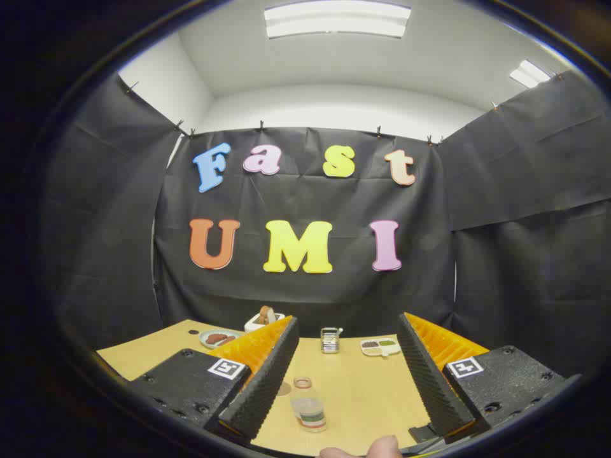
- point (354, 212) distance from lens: 1085 millimeters
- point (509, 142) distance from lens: 546 millimeters
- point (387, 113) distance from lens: 1411 millimeters
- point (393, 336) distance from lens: 731 millimeters
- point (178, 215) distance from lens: 1185 millimeters
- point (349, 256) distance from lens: 1006 millimeters
